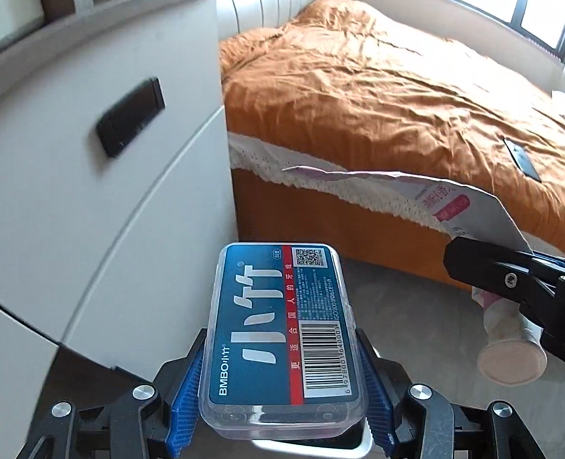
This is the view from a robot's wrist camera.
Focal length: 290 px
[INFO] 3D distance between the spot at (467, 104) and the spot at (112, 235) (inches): 35.9
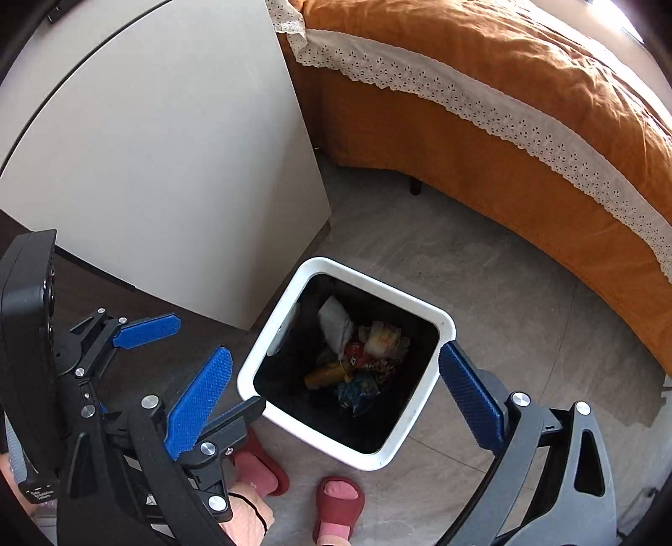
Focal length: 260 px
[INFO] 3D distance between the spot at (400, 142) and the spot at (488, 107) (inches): 8.3
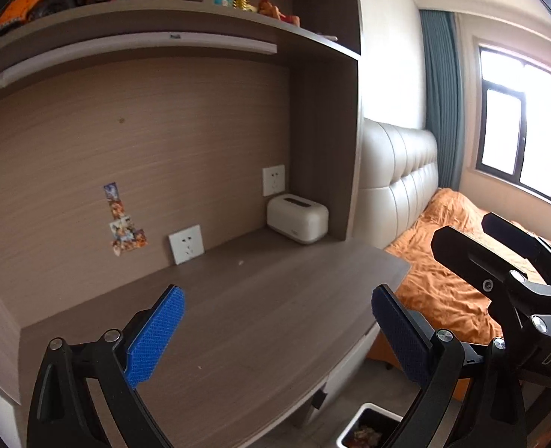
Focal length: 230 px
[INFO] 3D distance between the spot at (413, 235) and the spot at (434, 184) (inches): 35.7
